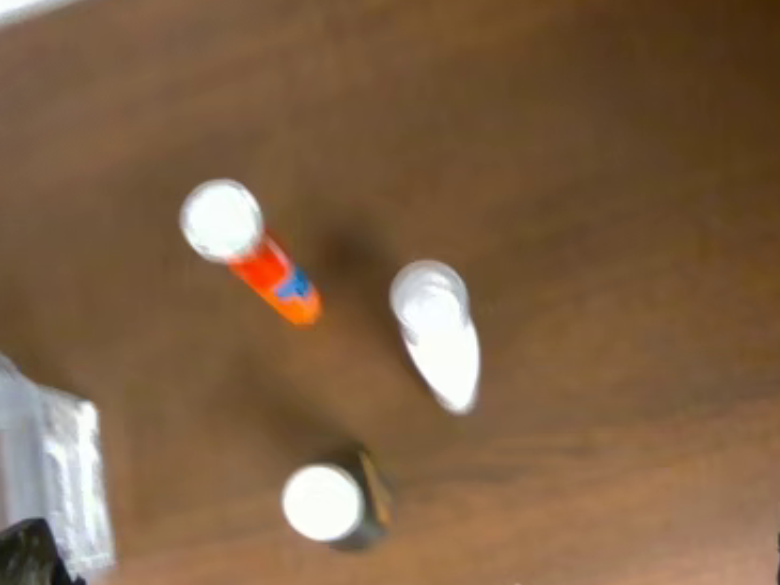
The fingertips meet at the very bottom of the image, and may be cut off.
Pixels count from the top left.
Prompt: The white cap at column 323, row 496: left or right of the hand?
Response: left

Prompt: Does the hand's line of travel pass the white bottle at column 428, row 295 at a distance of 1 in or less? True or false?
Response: false

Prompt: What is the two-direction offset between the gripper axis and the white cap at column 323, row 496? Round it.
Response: left 3 cm; down 12 cm

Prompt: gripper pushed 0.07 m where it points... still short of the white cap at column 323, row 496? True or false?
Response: true

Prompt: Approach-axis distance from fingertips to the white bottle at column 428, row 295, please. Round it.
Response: 19 cm

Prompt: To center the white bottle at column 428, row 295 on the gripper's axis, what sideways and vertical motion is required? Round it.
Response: right 1 cm; down 5 cm

